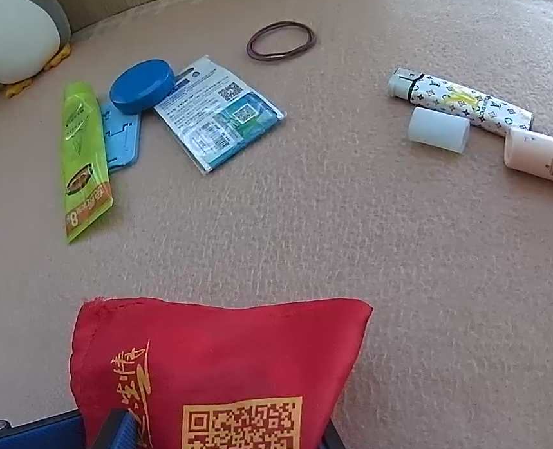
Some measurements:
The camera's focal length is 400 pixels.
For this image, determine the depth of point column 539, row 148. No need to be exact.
Around 16 cm.
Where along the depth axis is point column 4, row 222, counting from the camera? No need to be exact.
28 cm from the camera.
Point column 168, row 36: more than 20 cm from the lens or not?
yes
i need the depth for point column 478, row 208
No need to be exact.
Approximately 17 cm.
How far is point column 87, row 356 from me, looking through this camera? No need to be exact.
Looks like 13 cm.
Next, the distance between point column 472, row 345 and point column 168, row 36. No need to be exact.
Just about 35 cm.
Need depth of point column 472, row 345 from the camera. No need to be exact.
Close to 14 cm.
